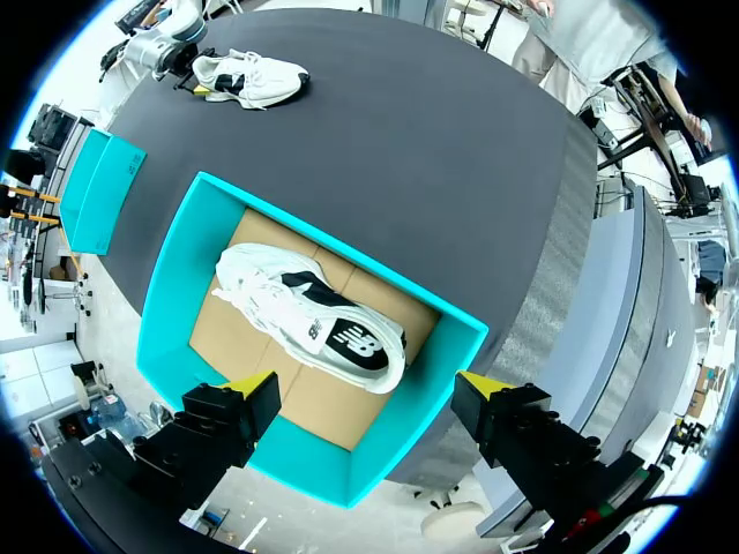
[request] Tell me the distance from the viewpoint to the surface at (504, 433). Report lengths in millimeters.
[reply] 59 mm
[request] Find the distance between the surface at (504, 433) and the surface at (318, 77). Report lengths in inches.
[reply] 22.8 in
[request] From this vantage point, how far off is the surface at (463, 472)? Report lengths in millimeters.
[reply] 359 mm
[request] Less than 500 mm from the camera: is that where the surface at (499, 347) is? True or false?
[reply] true
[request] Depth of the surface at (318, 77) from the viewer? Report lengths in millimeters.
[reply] 362 mm
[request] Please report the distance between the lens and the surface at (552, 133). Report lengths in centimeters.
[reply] 35.9 cm
